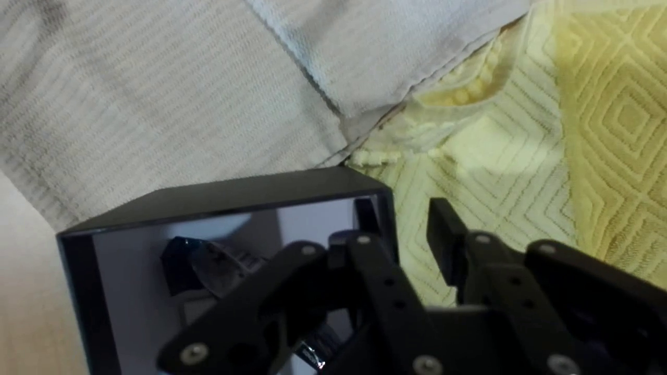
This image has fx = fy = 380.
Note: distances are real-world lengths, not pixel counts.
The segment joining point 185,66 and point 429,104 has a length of 155 millimetres.
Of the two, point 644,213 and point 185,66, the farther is point 644,213.
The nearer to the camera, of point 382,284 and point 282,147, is point 382,284.
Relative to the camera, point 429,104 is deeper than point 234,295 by 150 millimetres.
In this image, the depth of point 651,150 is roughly 277 millimetres.
